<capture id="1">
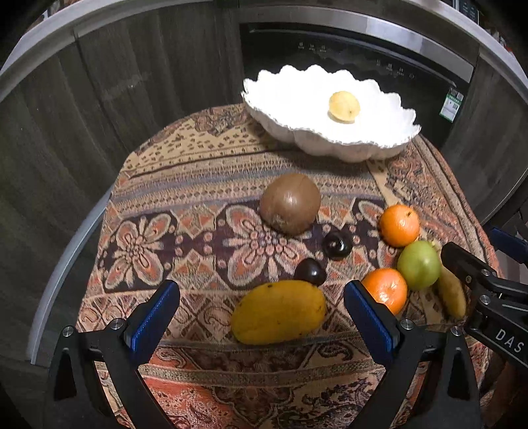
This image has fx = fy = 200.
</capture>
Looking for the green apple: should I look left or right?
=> right
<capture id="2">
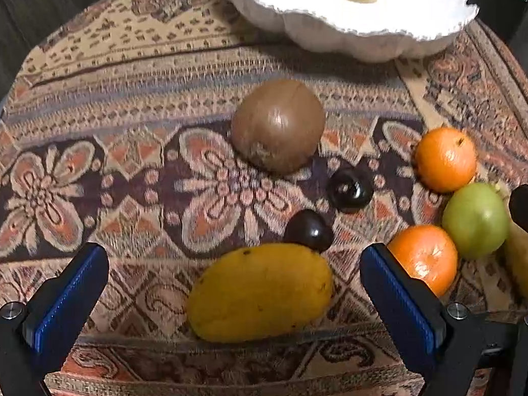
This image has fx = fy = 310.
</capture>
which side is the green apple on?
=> right
